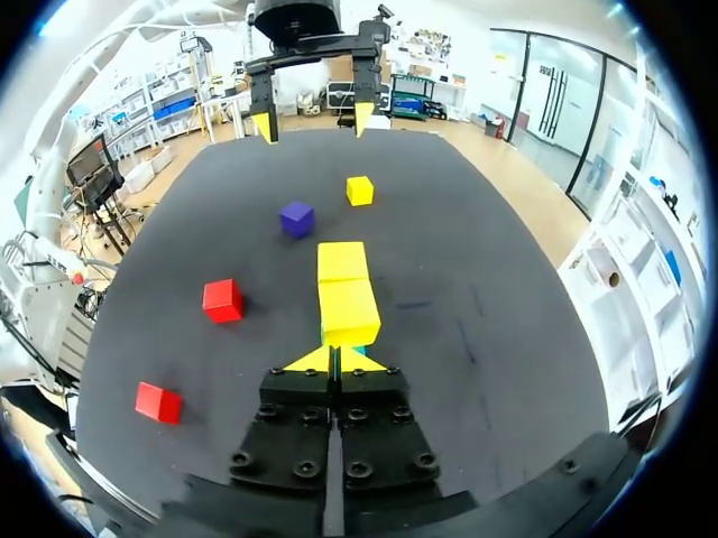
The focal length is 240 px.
Estimate how far from the lens the yellow cubes at [347, 311] is. Give it in centimetres. -> Around 12.4 centimeters.
So how far away from us is the spot at pixel [522, 315] in this picture? Give it in centimetres. -> Around 21.3 centimeters.
Which sits closer to the camera, the spot at pixel [258, 146] or the spot at pixel [242, 73], in this frame? -> The spot at pixel [258, 146].
Give me the depth of the spot at pixel [447, 91]. Give it in centimetres. -> Around 334.2 centimeters.
Looking at this photo, what's the depth of the spot at pixel [489, 438]? Give it in centimetres. -> Around 13.2 centimeters.
